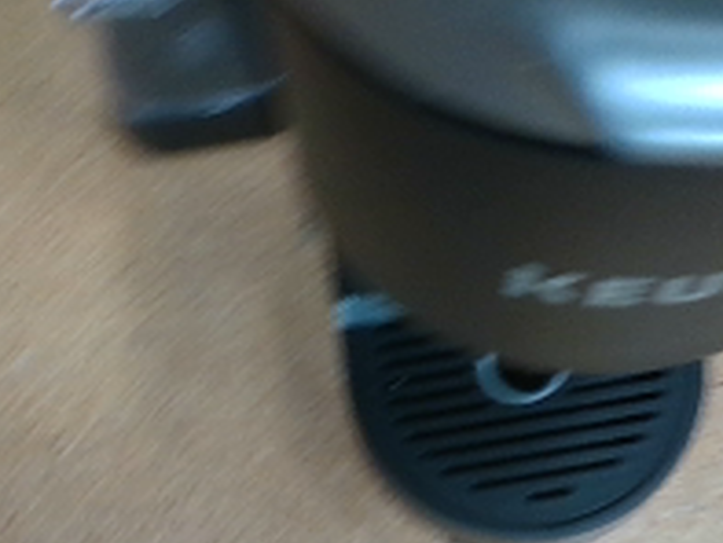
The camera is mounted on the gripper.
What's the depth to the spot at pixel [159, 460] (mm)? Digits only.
399
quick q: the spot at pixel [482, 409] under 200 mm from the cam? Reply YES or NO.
NO
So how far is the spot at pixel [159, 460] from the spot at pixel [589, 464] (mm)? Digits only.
151
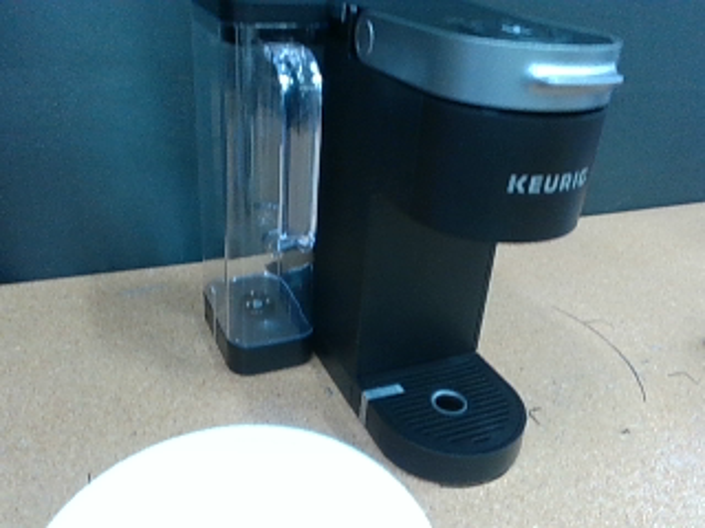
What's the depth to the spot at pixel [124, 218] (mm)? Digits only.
691
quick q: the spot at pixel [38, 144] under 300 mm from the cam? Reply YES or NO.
NO
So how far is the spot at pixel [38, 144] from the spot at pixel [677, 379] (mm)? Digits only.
627
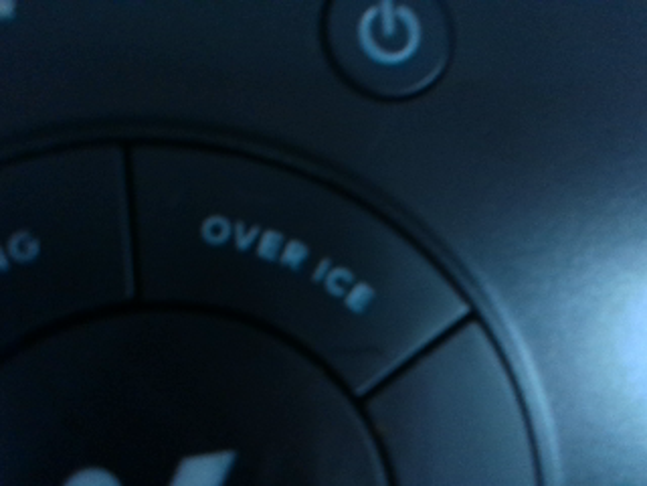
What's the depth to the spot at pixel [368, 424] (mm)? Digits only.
53
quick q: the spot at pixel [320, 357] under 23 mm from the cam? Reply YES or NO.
NO
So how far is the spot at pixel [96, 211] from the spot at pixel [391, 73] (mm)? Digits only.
28
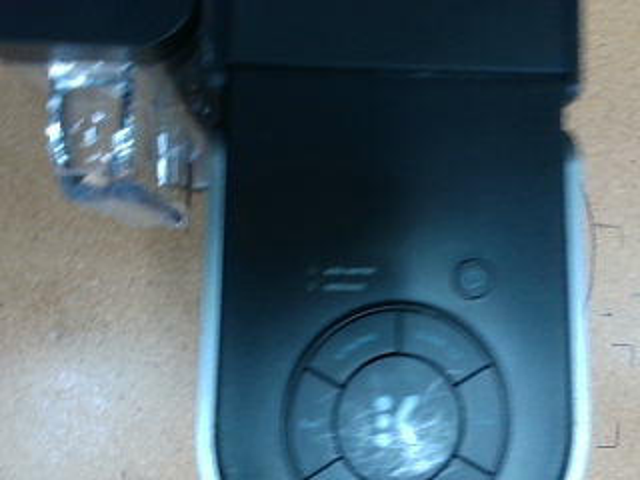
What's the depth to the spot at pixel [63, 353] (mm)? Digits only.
474
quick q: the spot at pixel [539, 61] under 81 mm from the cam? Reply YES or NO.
NO
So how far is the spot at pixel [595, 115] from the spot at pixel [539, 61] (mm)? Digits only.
366
